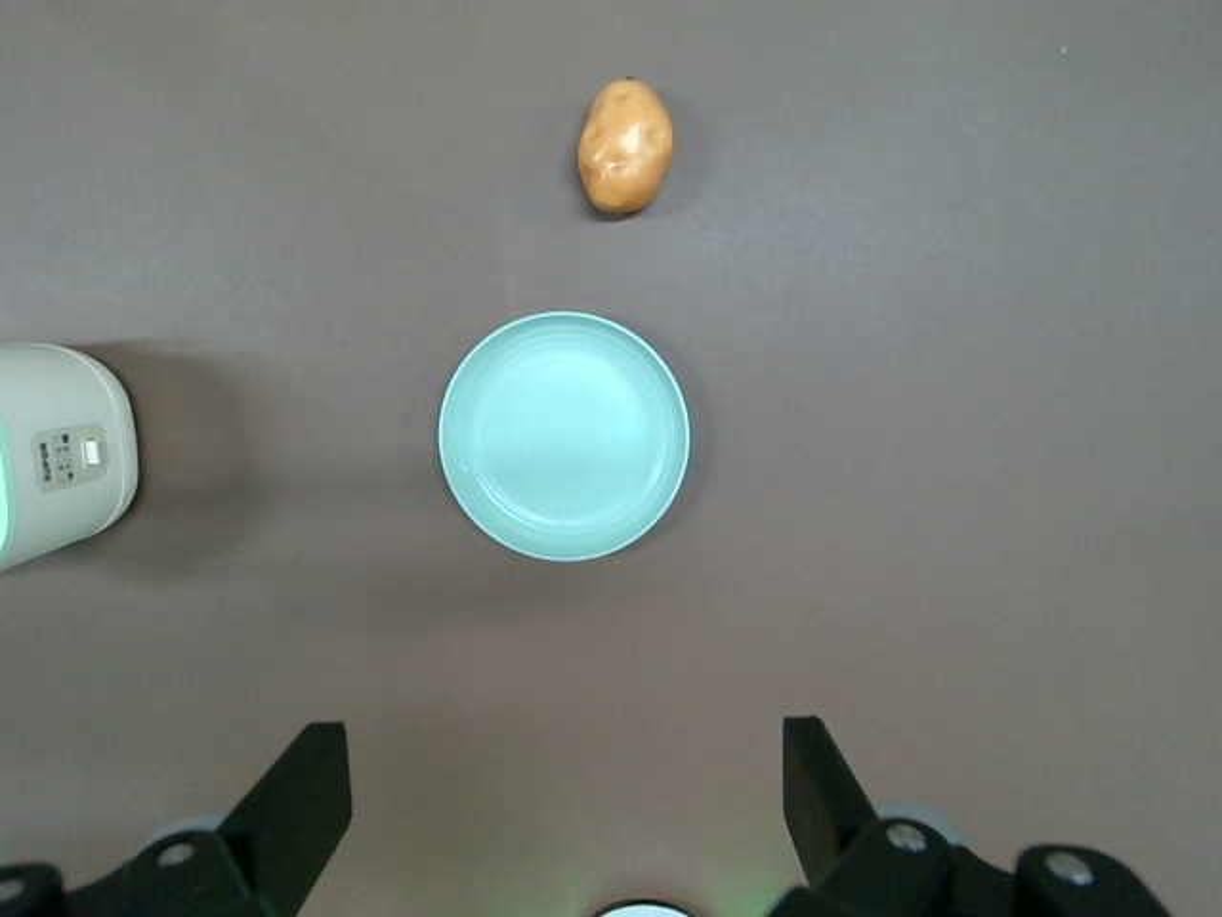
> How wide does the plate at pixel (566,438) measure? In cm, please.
19.6cm
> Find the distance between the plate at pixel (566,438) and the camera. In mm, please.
592mm
